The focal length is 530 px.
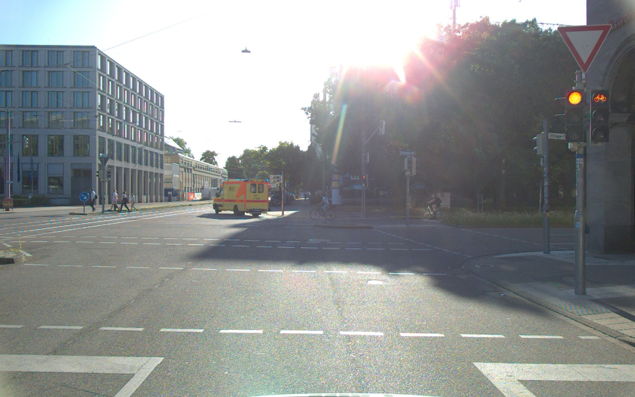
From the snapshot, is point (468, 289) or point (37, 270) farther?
point (37, 270)

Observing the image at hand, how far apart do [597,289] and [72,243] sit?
13.8 metres

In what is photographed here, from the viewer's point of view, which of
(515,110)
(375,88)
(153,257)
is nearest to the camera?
(153,257)

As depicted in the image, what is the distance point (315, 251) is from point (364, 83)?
121 feet

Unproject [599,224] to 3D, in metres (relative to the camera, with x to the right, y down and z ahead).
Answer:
(7.27, 0.72, 14.05)

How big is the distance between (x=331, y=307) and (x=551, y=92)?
4082cm

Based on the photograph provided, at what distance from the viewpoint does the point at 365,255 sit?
47.6 feet

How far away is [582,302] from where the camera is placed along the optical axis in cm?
810

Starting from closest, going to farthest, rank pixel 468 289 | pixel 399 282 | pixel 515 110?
pixel 468 289, pixel 399 282, pixel 515 110

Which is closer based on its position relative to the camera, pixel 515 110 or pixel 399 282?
pixel 399 282

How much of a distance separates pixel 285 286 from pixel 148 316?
297 centimetres

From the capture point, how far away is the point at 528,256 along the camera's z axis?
13925 millimetres

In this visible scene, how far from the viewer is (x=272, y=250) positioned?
15383 millimetres

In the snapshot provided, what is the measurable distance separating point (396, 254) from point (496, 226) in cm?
1098

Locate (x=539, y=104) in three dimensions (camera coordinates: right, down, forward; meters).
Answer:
(18.50, -7.40, 45.54)

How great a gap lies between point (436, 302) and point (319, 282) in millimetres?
2567

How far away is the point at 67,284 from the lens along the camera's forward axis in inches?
357

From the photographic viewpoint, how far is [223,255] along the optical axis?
44.9 feet

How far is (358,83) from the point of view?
48263mm

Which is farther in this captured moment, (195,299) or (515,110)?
(515,110)

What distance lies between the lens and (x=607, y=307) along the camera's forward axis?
762 cm

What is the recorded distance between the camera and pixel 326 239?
63.0 feet

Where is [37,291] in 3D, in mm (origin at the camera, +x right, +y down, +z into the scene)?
(-4482, 1447, 8394)
